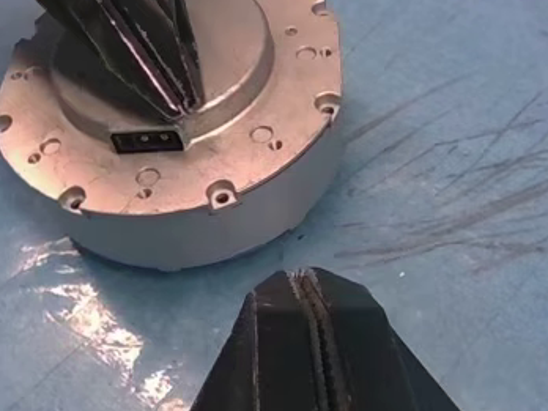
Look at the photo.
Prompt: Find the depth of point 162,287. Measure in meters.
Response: 0.171 m

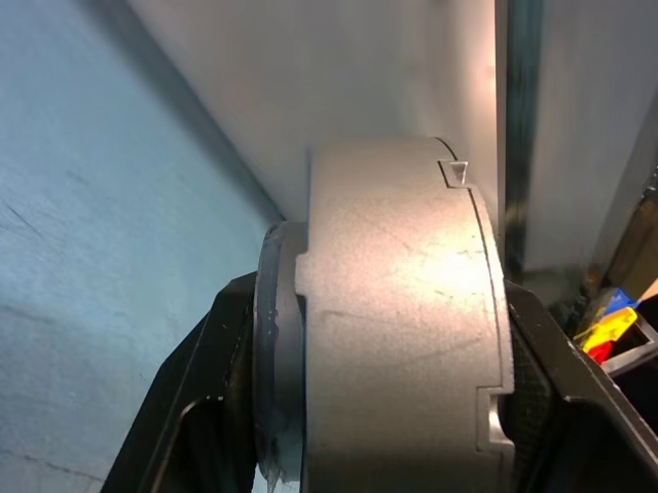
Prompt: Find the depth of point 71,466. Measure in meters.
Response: 0.132 m

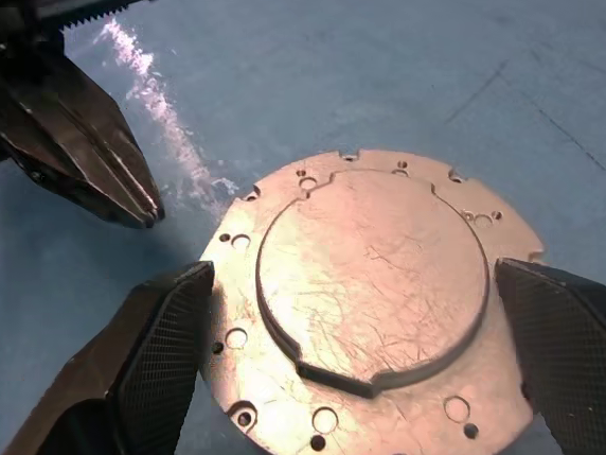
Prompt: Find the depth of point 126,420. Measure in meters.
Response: 0.062 m

